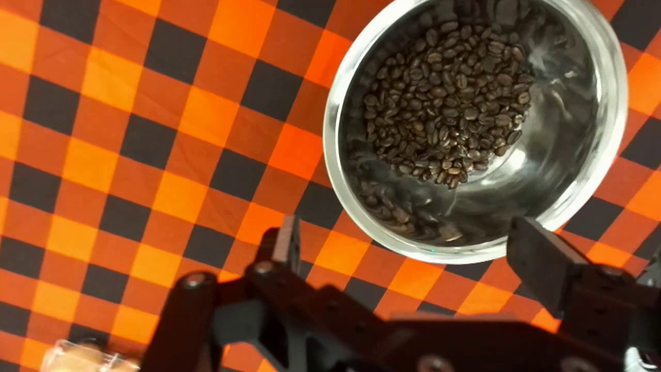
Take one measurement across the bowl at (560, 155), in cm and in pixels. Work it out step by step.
Actual span ≈ 20.0 cm
Opposite edges: (323, 132), (623, 132)
Span in the image = 623 − 323 = 300 px
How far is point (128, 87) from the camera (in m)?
0.31
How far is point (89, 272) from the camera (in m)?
0.37
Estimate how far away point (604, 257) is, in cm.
37.2
